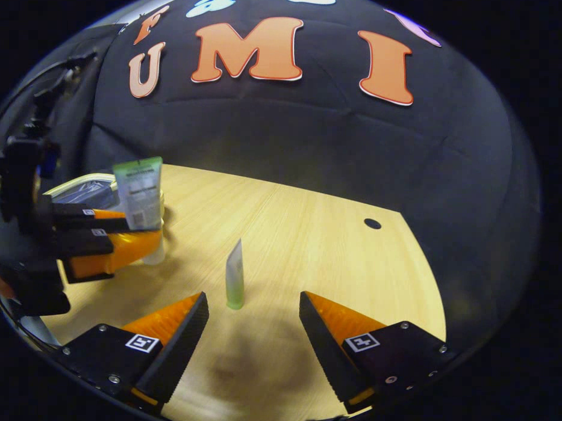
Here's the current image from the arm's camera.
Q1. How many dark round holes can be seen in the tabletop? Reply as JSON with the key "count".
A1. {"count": 1}

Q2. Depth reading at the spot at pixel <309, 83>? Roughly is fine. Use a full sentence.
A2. The spot at pixel <309, 83> lies at roughly 43 cm from the camera.

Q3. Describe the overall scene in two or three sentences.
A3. A light wooden table stands in front of a black fabric backdrop decorated with large orange letters. A small pale object with a green base stands on the table between the black and orange jaws of a gripper. On the left, another black and orange gripper is beside a white and green package.

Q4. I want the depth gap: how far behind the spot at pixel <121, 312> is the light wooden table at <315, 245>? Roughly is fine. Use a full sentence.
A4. The depth of the light wooden table at <315, 245> exceeds that of the spot at pixel <121, 312> by 23 cm.

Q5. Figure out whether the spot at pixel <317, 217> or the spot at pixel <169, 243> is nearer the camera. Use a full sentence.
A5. Of the spot at pixel <317, 217> and the spot at pixel <169, 243>, the one nearer the lens is the spot at pixel <169, 243>.

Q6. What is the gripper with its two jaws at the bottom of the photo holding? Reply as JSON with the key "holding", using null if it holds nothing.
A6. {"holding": null}

